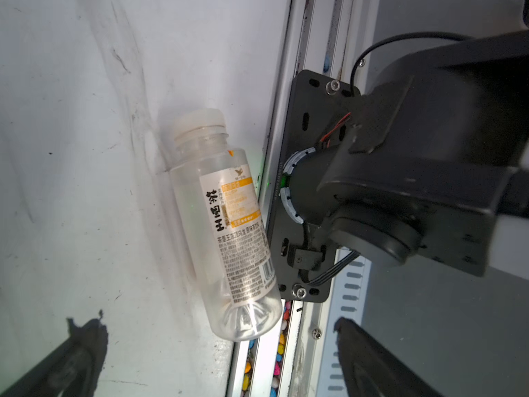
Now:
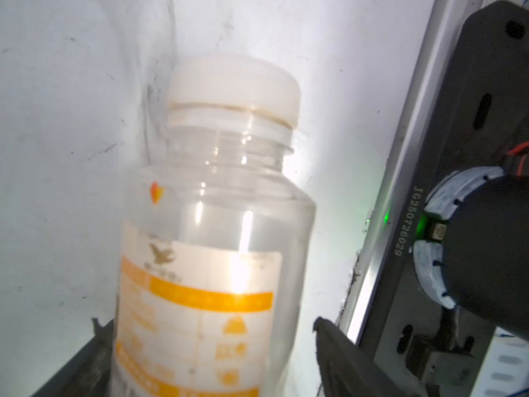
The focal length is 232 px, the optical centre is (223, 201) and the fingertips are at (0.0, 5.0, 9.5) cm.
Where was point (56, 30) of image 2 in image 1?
[85, 90]
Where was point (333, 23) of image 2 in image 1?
[225, 81]
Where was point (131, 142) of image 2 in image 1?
[124, 143]
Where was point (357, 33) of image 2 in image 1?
[238, 86]
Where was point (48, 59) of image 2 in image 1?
[82, 104]
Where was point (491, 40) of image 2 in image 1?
[304, 88]
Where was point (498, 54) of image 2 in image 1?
[308, 94]
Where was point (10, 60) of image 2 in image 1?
[62, 104]
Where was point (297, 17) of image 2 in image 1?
[206, 80]
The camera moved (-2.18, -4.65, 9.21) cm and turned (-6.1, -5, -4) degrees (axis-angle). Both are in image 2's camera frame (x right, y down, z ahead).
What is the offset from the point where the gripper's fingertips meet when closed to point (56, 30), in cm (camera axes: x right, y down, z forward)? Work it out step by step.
In image 1: (85, 90)
Lens distortion: small
Corrected for the turn = (85, 90) rotated by (6.1, 5, 4) degrees = (113, 55)
Shift in x = 113 - 56 = 57 px
Pixels from centre = 113 - 223 = -110 px
Depth = (focal length * move right - pixels from centre * move ahead) / shift = (232 * (-2.18) - (-110) * 9.21) / 57 = (-505.76 - (-1013.1)) / 57 = 507.34 / 57 = 8.9 cm
Right of the camera ~ -6.4 cm
Down from the camera ~ -6.1 cm
Offset = (right, down, depth) - fingertips = (-6.4, -6.1, 8.9) - (0.0, 5.0, 9.5) = (-6.4, -11.1, -0.6) cm
Is that point where the fingertips would close? no
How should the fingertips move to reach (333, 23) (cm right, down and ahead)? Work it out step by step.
In image 1: (225, 81)
Lens distortion: small
Corrected for the turn = (225, 81) rotated by (6.1, 5, 4) degrees = (256, 48)
Shift in x = 256 - 333 = -77 px
Pixels from centre = 256 - 223 = 33 px
Depth = (focal length * move right - pixels from centre * move ahead) / shift = (232 * (-2.18) - 33 * 9.21) / (-77) = (-505.76 - 303.93) / (-77) = -809.69 / (-77) = 10.5 cm
Right of the camera ~ 5.0 cm
Down from the camera ~ -7.6 cm
Offset = (right, down, depth) - fingertips = (5.0, -7.6, 10.5) - (0.0, 5.0, 9.5) = (5.0, -12.6, 1.0) cm
Is that point where the fingertips would close? no
